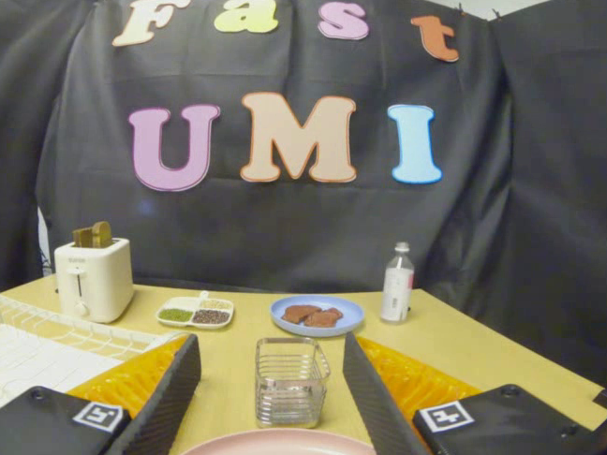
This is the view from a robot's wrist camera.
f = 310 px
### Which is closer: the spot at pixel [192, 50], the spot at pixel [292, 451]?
the spot at pixel [292, 451]

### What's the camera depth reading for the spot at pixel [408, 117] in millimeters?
983 millimeters

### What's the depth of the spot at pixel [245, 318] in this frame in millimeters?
626 millimeters

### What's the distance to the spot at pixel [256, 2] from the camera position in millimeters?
840 millimeters

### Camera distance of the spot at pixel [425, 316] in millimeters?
654 millimeters

